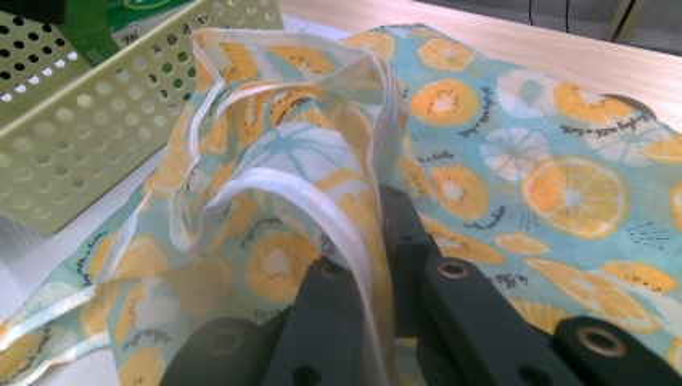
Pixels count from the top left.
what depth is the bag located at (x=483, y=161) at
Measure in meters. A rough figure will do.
0.22 m
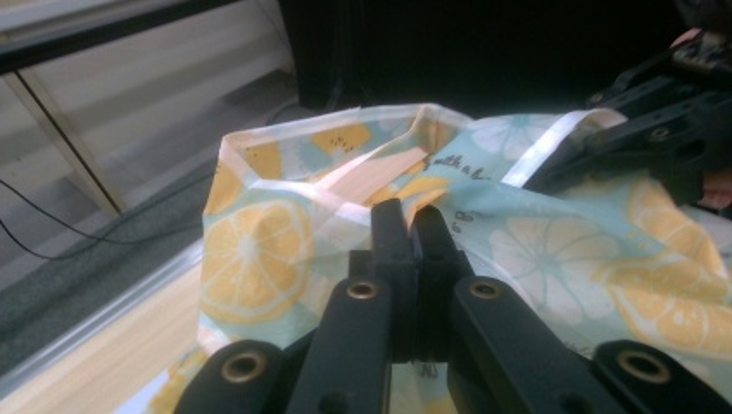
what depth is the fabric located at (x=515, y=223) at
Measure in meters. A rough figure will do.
0.13 m
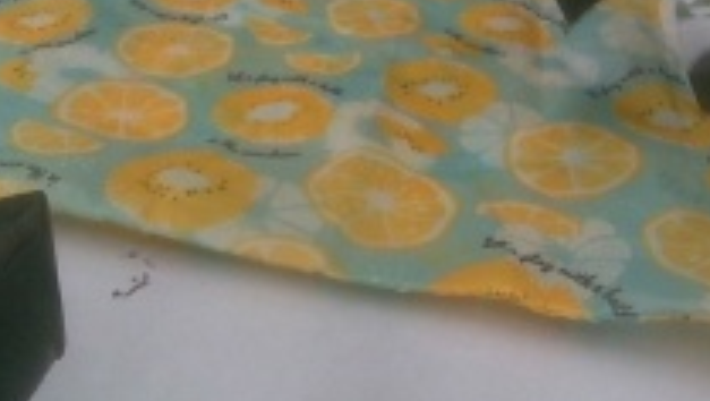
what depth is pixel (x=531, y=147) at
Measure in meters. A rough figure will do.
0.29 m
